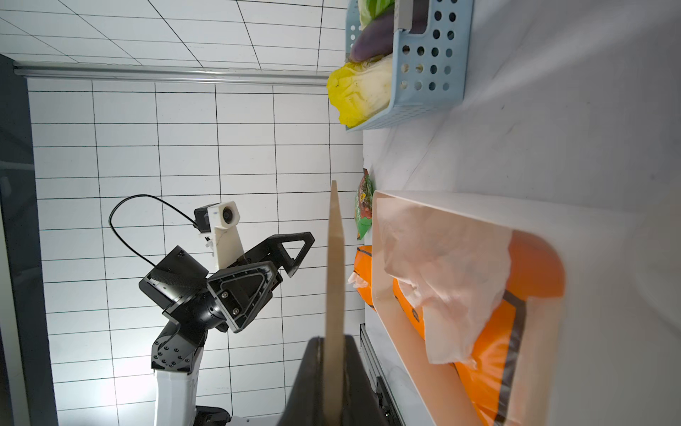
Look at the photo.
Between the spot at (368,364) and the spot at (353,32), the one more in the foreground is the spot at (353,32).
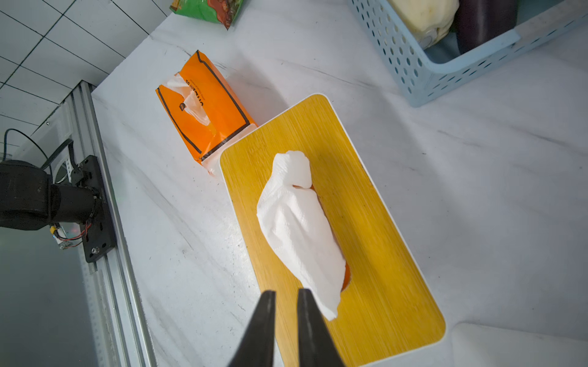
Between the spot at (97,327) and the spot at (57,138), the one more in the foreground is the spot at (97,327).
